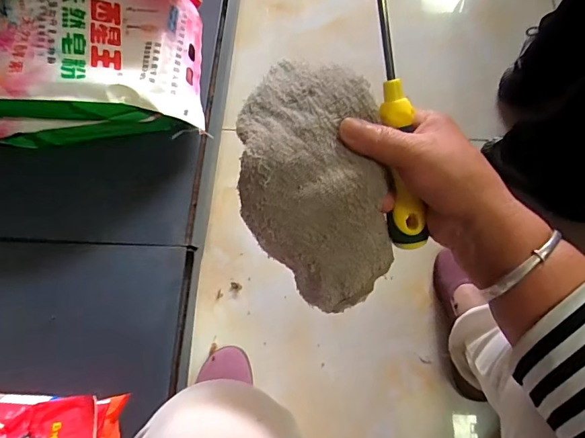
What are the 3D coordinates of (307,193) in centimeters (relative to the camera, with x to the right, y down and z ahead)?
(0.9, -1.6, 27.2)

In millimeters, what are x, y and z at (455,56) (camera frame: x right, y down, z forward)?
(373, -373, 1002)

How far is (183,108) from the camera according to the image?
624mm

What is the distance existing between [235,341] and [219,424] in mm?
467

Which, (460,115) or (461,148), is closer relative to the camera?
(461,148)

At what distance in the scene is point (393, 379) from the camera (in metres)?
0.679

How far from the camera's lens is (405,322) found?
696 mm

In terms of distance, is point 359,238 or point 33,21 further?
point 33,21

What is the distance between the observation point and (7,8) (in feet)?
1.995

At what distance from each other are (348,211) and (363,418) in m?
0.511

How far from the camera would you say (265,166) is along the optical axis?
280 mm

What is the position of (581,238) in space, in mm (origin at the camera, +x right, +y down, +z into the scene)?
(490, 34, 741)

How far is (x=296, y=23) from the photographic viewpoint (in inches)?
36.40

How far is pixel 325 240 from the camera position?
0.919 ft

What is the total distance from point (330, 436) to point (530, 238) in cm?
53.5

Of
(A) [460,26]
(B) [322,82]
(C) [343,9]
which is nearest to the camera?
(B) [322,82]

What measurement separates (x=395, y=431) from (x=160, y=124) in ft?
1.889

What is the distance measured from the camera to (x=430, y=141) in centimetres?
26.6

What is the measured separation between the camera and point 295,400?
69.0 cm

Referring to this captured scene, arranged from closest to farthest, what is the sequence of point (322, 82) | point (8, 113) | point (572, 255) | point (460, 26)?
1. point (572, 255)
2. point (322, 82)
3. point (8, 113)
4. point (460, 26)

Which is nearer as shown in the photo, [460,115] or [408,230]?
[408,230]

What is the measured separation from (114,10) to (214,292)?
45.5cm
